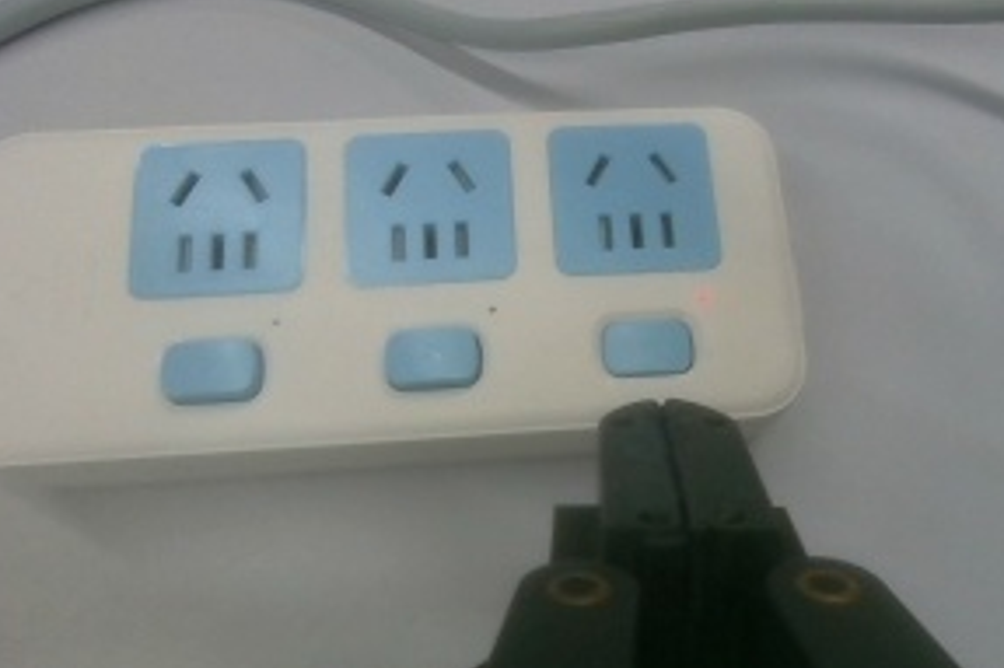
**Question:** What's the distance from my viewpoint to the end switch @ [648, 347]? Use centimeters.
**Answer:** about 15.0 cm

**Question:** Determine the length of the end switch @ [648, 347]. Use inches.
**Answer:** about 0.7 in

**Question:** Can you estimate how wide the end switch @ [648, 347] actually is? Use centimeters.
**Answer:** about 1.2 cm

